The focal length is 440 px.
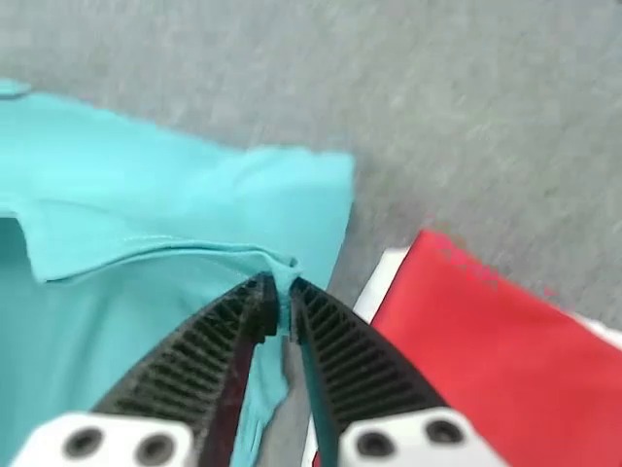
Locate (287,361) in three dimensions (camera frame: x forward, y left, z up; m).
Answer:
(0.252, 0.011, -0.076)

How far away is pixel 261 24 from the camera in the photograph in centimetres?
25.5

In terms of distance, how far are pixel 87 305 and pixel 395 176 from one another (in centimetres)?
17.9

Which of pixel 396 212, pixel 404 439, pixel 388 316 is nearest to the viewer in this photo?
pixel 404 439

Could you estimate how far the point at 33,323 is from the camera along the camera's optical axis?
0.216 m

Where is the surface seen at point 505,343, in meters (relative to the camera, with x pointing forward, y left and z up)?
(0.241, -0.108, -0.063)

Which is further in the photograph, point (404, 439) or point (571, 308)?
point (571, 308)

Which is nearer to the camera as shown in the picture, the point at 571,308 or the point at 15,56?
the point at 15,56

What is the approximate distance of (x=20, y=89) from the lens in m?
0.234

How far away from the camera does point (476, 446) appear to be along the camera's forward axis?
0.239 feet

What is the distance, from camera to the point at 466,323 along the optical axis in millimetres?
238

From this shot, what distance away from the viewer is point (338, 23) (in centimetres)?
26.0

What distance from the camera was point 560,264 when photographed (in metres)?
0.276

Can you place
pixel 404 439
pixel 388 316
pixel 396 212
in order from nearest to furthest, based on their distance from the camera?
pixel 404 439 < pixel 388 316 < pixel 396 212

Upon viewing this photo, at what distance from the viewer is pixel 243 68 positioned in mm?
253

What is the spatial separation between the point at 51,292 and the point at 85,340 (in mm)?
29

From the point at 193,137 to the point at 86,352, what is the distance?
0.123m

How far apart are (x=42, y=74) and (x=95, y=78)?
0.090ft

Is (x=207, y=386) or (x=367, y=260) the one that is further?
(x=367, y=260)

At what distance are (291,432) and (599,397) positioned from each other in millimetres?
171

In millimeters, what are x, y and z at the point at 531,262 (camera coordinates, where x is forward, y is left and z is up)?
(274, -139, -21)

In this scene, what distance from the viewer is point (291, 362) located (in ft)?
0.827

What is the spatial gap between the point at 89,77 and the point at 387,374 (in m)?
0.230
